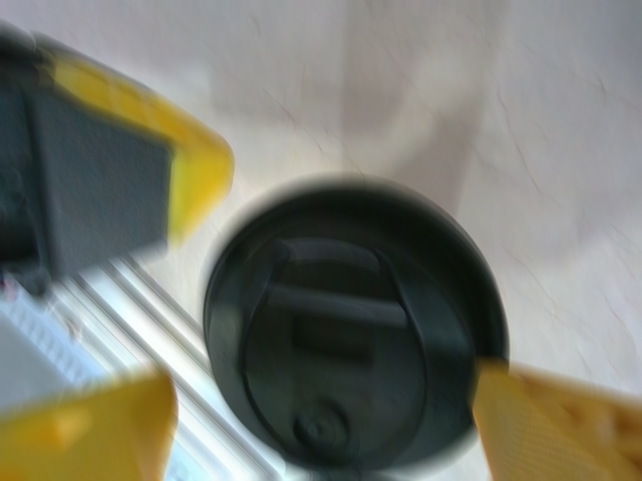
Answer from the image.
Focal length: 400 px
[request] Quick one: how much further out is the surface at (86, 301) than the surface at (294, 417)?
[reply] 0.187 m behind.
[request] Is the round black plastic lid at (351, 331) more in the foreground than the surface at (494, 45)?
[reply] yes
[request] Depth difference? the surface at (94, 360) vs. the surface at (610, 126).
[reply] 0.134 m more distance.
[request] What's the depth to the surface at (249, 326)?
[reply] Roughly 0.107 m from the viewpoint.
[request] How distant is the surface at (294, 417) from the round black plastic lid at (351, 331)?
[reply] 0.034 m
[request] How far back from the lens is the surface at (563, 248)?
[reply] Estimated at 0.195 m.
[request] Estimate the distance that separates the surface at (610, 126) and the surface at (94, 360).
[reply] approx 0.368 m
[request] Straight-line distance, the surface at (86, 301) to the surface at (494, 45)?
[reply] Looks like 0.316 m.
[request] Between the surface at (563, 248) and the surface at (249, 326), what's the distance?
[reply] I'd say 0.167 m.
